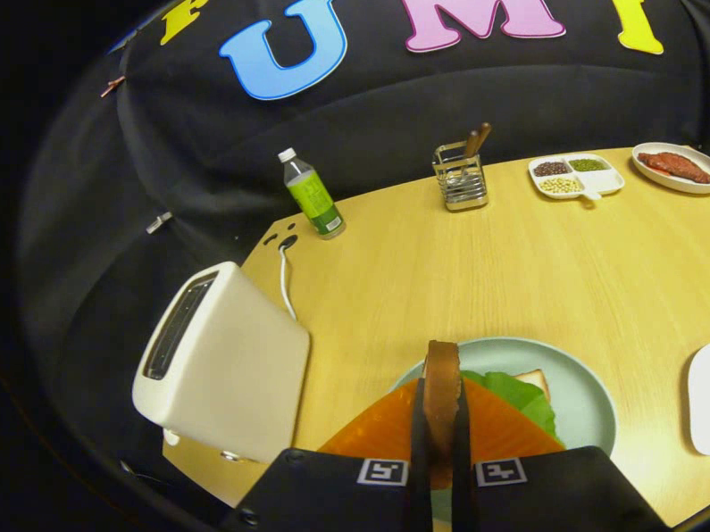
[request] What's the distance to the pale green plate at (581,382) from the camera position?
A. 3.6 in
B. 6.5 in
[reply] B
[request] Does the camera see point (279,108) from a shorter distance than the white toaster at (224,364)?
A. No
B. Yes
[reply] A
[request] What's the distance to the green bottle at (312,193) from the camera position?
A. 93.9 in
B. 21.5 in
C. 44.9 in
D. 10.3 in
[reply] B
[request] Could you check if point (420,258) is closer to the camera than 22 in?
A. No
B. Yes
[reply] B
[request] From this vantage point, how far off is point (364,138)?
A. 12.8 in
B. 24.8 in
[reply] B
